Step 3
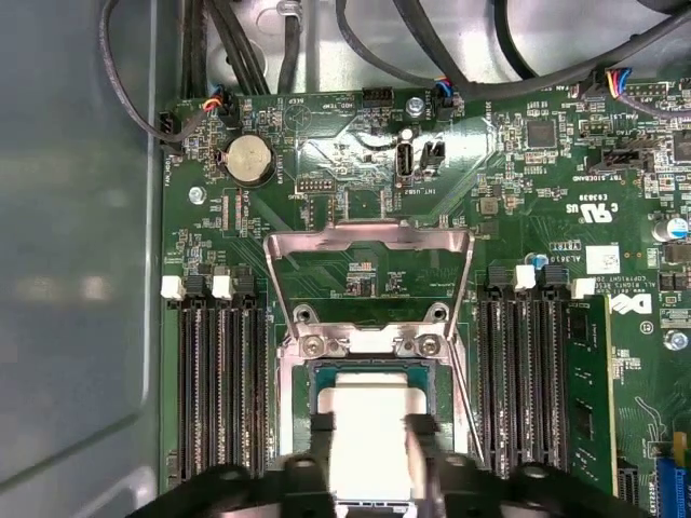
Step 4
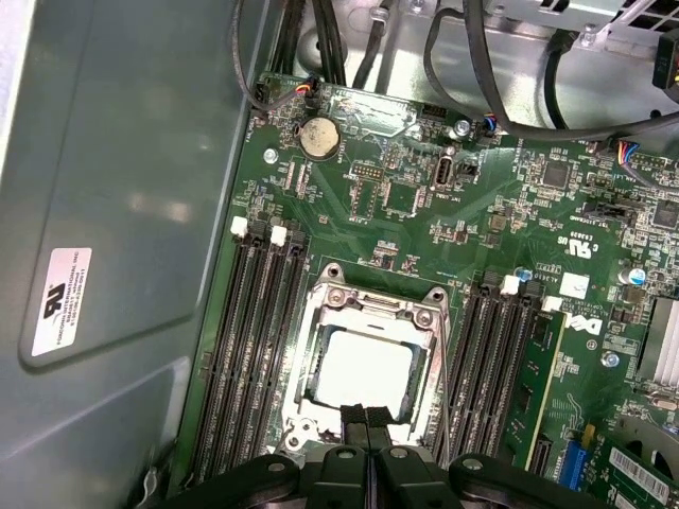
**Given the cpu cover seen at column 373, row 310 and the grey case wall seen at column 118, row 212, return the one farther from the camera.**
cpu cover

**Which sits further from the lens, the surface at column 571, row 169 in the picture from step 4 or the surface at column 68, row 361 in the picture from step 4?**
surface at column 571, row 169 in the picture from step 4

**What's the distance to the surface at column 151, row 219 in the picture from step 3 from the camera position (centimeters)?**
18.2

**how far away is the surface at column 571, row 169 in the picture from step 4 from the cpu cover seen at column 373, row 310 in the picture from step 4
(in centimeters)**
12.4

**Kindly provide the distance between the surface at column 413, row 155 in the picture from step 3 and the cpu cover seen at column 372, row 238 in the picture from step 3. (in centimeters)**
3.9

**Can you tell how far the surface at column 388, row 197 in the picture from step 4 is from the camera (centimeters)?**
21.9

